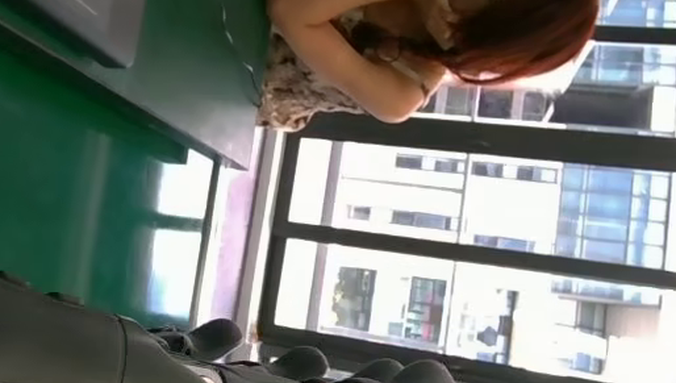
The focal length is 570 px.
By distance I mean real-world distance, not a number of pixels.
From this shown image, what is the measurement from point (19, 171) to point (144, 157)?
16.6cm

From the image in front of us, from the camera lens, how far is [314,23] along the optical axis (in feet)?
2.362

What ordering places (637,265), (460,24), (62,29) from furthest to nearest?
1. (637,265)
2. (460,24)
3. (62,29)

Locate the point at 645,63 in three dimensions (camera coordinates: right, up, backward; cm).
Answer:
(110.7, 46.0, -212.9)

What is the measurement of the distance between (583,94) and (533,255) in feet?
2.076

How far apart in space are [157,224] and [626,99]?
1.999 m

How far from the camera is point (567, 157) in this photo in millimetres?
2159

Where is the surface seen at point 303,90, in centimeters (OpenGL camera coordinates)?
(-5.5, 15.5, -87.8)

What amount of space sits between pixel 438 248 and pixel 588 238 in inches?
21.34

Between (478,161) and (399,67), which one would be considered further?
(478,161)

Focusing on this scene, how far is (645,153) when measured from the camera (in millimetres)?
2082

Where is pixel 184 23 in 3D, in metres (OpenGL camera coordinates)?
(-0.146, 0.160, -0.536)

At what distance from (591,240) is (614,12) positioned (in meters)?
0.844

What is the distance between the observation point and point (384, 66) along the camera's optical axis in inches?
29.67

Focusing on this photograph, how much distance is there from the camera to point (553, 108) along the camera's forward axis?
7.253ft

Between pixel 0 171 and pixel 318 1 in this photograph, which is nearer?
pixel 0 171

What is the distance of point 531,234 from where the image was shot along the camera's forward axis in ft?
7.169

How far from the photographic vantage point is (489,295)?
2.207m

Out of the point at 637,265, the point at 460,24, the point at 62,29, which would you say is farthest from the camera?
the point at 637,265

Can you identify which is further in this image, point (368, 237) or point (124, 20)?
point (368, 237)

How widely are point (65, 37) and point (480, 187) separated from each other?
2.029 meters

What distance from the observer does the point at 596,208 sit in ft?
6.980

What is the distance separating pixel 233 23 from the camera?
641mm
